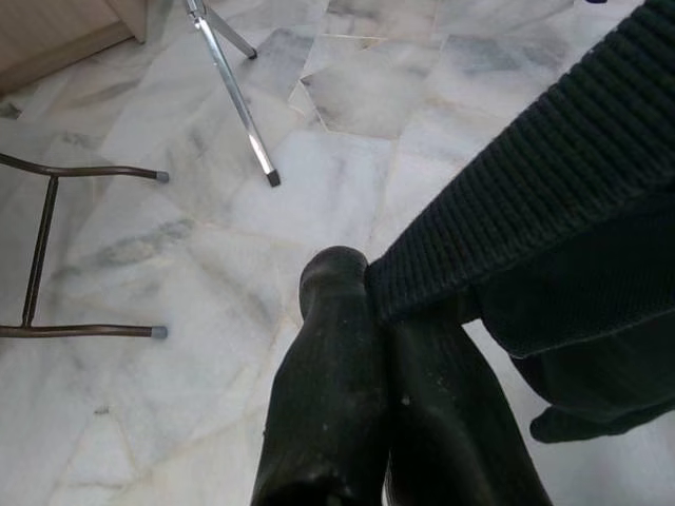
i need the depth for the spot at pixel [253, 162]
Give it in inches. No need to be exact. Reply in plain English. 38 inches, roughly.
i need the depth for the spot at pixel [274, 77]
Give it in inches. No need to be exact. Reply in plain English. 42 inches, roughly.
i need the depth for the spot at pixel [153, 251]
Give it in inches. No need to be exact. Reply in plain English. 37 inches, roughly.
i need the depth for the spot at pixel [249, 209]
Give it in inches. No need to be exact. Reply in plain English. 36 inches, roughly.
